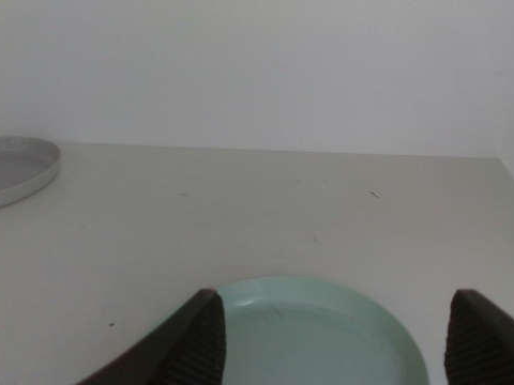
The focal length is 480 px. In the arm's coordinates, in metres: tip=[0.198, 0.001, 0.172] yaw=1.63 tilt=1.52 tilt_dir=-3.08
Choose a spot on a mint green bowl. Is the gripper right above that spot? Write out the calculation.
Mint green bowl: at (314, 337)
Going straight down, the gripper lands: below the picture
Gap right in the picture: about -0.011 m
Gap up in the picture: about 0.176 m
Picture right, in the arm's axes = (cos(yaw), sin(yaw)) = (cos(1.63), sin(1.63)) = (-0.059, 0.998)
Picture up, in the arm's axes = (-sin(yaw), cos(yaw)) = (-0.998, -0.059)
Move = gap right * picture right + gap up * picture up = -0.011 * (-0.059, 0.998) + 0.176 * (-0.998, -0.059) = (-0.175, -0.021) m
New position = tip + move = (0.198, 0.001) + (-0.175, -0.021) = (0.023, -0.020) m
Distance to move = sqrt((-0.175)^2 + (-0.021)^2) = 0.176 m
Lined up (within 0.02 m)? 0.176 >= 0.02, so no
